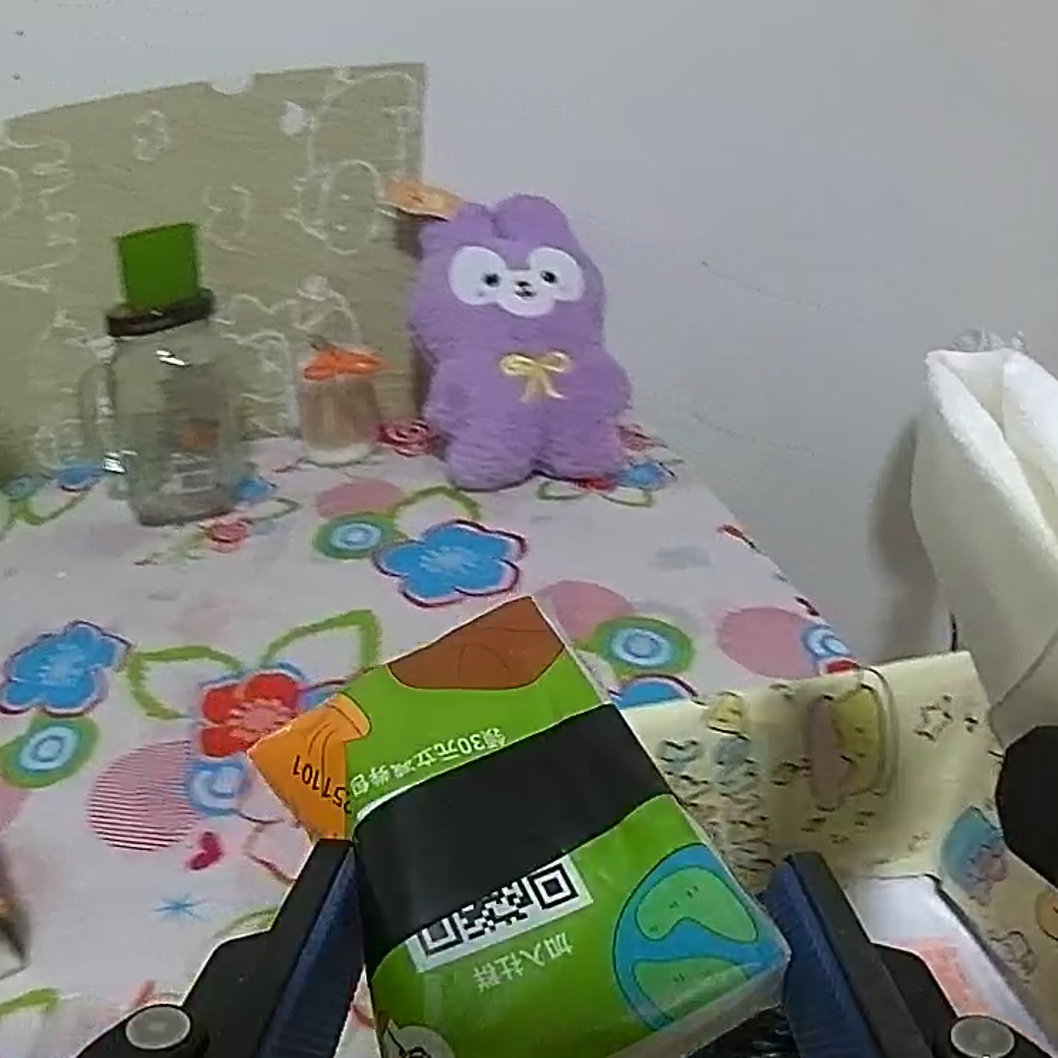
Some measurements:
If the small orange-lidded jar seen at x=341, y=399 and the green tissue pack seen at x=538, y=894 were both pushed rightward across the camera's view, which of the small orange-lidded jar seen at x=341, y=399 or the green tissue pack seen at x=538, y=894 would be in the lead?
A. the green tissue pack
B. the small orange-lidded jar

A

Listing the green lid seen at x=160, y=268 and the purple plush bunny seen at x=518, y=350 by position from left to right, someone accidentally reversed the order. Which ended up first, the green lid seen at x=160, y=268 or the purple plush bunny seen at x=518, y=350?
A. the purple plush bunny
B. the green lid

A

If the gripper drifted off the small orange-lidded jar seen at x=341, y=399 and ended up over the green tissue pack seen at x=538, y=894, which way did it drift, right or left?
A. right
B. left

A

